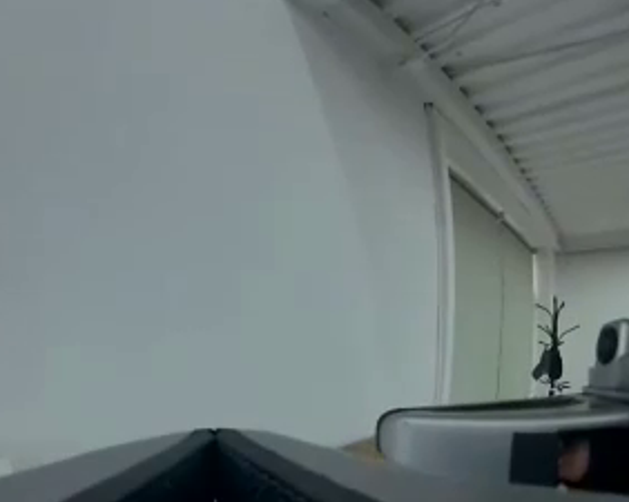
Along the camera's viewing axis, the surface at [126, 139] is 68.9 centimetres out.
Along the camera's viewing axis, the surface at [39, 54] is 55.0 centimetres out.
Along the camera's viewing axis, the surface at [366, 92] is 151.5 centimetres out.
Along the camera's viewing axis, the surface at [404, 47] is 169.0 centimetres out.
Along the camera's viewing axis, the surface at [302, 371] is 98.5 centimetres out.
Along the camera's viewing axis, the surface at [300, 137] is 111.9 centimetres out.
